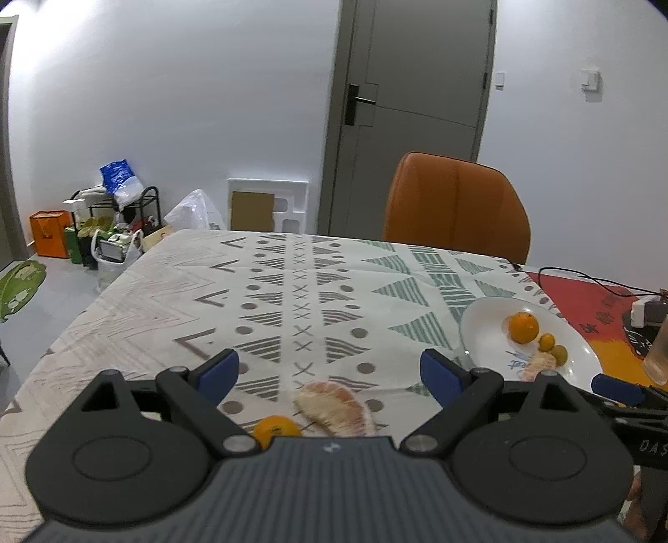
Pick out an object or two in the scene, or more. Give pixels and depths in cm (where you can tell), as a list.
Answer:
- small orange [274, 427]: 20.2 cm
- pomelo segment [335, 407]: 24.3 cm
- glass [658, 354]
- rack [113, 216]: 159.1 cm
- charger [645, 311]
- orange chair [454, 204]: 81.7 cm

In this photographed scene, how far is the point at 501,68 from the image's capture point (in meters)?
1.221

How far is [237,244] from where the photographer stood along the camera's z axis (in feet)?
1.686

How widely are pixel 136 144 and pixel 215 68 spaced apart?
664mm

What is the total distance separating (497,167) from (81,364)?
1780mm

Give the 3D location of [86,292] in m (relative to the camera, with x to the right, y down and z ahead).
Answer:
(-1.445, 0.080, 1.413)

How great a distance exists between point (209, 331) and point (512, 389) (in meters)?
0.299

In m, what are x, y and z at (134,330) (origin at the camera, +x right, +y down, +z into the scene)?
(-0.224, 0.058, 0.299)

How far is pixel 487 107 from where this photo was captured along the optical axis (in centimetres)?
143.5

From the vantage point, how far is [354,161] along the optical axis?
5.341ft

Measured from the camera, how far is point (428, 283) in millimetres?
458

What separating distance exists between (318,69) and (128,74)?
1157mm

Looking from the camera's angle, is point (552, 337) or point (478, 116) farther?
point (478, 116)

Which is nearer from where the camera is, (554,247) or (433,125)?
(554,247)

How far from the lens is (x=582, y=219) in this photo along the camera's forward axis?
2.750 feet

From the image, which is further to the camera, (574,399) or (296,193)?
(296,193)

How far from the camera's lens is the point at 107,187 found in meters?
1.391

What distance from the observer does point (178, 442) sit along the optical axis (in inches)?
2.16
